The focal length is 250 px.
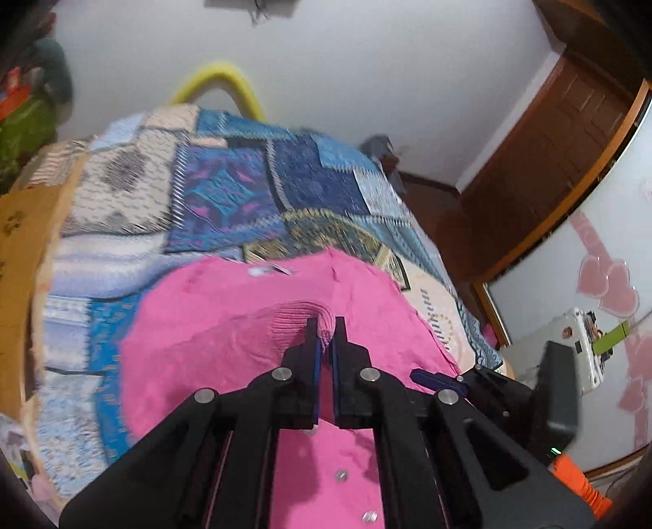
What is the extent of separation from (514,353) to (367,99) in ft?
5.053

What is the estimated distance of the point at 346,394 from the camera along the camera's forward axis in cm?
7.4

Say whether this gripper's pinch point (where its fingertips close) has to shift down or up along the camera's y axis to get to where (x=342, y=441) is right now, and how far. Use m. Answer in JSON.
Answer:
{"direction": "down", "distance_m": 0.141}

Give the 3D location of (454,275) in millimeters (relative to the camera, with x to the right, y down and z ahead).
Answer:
(813, 82, 1448)

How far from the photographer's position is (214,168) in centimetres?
43.0

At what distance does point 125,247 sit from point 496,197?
2324 mm

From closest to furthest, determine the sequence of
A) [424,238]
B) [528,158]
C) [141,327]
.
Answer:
[141,327] < [424,238] < [528,158]

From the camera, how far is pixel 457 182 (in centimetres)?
210.3

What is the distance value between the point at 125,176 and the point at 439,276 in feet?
2.239

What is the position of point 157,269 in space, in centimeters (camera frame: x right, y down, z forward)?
(-23.6, 0.9, 29.0)

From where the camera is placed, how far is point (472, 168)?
1916mm

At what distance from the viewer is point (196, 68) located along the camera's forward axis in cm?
78.4

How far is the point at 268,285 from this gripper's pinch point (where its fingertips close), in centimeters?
16.9

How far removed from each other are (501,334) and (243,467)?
1.547 metres

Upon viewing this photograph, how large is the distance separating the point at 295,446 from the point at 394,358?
163mm

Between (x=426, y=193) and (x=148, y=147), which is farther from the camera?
(x=426, y=193)

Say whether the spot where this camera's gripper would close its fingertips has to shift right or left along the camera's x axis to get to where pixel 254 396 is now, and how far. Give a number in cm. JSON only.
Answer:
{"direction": "left", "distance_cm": 2.3}

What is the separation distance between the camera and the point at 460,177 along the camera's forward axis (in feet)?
6.759

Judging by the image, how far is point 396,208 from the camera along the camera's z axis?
1.999 feet

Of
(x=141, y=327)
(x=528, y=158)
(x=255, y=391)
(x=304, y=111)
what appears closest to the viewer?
(x=255, y=391)

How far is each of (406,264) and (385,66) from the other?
1.281 metres

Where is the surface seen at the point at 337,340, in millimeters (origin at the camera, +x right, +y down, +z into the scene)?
(4, 32, 101)

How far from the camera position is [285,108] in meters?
1.156

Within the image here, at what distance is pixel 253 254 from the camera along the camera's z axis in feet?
1.061

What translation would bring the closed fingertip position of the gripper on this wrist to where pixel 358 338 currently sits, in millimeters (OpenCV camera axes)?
(37, 55, 155)

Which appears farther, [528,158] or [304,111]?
[528,158]
